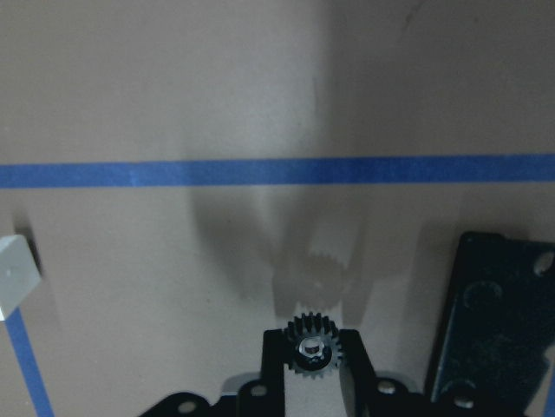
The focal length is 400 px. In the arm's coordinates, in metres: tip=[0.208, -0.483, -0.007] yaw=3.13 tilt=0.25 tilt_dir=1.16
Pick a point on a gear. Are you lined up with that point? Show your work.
Gear: pixel (313, 334)
Going straight down, the gripper lands at: (311, 354)
Offset right in the image: about 0.002 m
Offset up in the image: about 0.015 m
Image right, in the arm's axes = (cos(yaw), sin(yaw)) = (cos(3.13), sin(3.13)) = (-1.000, 0.012)
Image up, in the arm's axes = (-sin(yaw), cos(yaw)) = (-0.012, -1.000)
Move = offset right * image right + offset up * image up = 0.002 * (-1.000, 0.012) + 0.015 * (-0.012, -1.000) = (-0.002, -0.015) m
Goal = tip + move = (0.208, -0.483) + (-0.002, -0.015) = (0.206, -0.498) m
Length of the move = sqrt((-0.002)^2 + (-0.015)^2) = 0.015 m
Lined up (within 0.02 m)? 0.015 < 0.02, so yes
